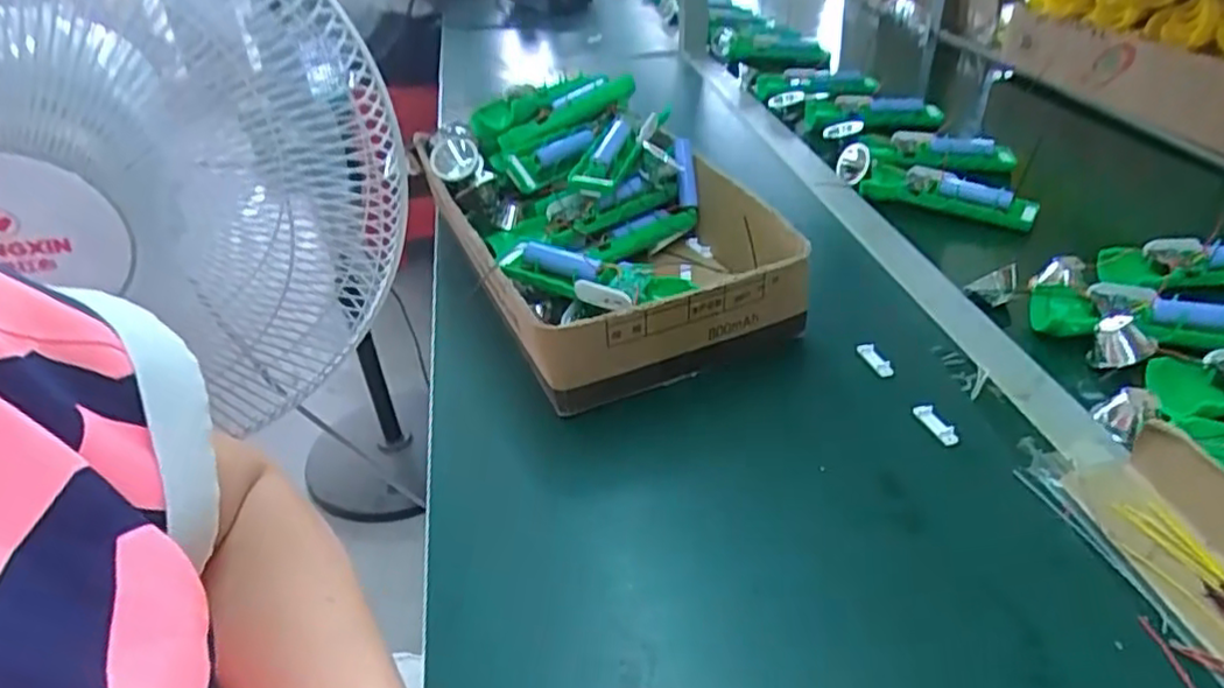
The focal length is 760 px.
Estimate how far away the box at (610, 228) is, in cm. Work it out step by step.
Endpoints: (517, 87), (688, 378)
True size ≈ 30.0 cm
Size in pixels = √((688 - 517)² + (378 - 87)²) = 338 px
Distance = focal length · true size / size in pixels = 760 · 30.0 / 338 = 67.5 cm
